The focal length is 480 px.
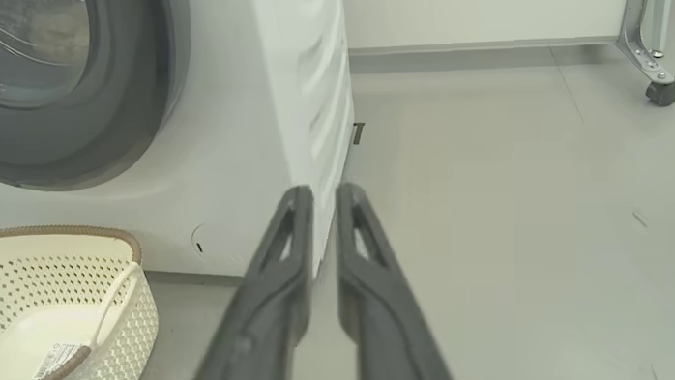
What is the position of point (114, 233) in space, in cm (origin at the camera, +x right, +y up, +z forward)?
(-29.0, -5.6, 62.5)

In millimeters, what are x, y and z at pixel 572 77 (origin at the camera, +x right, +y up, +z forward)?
(528, 253, 1070)

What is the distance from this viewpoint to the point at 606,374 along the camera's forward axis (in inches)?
22.19

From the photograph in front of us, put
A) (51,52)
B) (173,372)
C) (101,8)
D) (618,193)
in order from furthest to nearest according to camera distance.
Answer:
(618,193) > (173,372) > (51,52) > (101,8)

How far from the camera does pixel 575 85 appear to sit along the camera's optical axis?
3.417 ft

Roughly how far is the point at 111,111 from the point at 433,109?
2.333 feet

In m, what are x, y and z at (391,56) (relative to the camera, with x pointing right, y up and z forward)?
(0.142, 0.353, 1.243)

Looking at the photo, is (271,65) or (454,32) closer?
(271,65)

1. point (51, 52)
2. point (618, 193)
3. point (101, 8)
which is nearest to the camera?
point (101, 8)

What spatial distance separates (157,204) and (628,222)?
674mm

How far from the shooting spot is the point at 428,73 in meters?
1.16

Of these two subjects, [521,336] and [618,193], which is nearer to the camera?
[521,336]

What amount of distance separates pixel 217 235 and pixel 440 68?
2.504 ft

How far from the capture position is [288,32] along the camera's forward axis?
0.51 metres

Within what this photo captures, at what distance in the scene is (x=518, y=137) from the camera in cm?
91.9

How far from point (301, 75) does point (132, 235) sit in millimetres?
295

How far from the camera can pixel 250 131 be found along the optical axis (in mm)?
514

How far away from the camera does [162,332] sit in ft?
2.23

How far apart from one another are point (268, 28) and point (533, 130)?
66.2cm

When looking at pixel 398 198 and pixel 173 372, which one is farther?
pixel 398 198

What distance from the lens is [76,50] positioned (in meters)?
0.55

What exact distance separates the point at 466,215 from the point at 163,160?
473 millimetres

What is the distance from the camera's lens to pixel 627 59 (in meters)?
1.10
